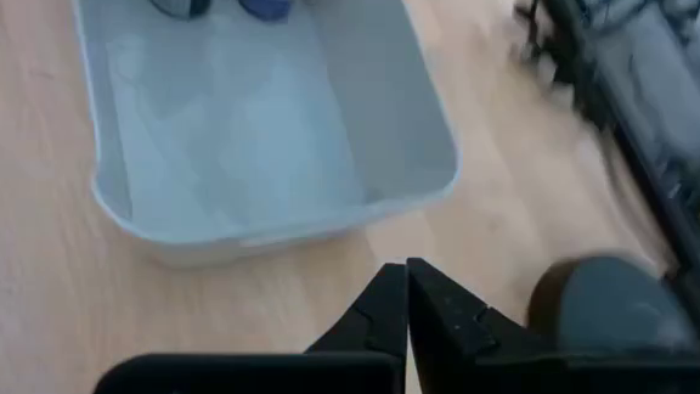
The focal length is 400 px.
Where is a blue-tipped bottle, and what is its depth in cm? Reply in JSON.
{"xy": [264, 3], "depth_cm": 23.0}
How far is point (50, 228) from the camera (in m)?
0.17
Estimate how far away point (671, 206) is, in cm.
35.5
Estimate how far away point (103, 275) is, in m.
0.17
